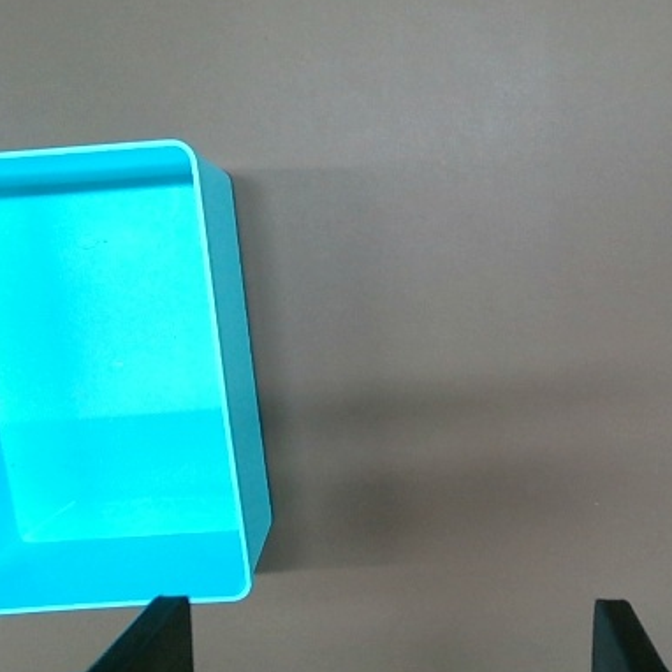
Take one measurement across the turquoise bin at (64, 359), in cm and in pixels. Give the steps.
Physical size ≈ 32.2 cm
Edge pixels: (48, 150), (82, 608)
Size in pixels = sqrt((82 - 48)^2 + (608 - 150)^2) = 459 px
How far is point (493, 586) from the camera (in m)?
0.595
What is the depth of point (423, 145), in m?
0.522
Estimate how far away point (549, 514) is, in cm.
58.1
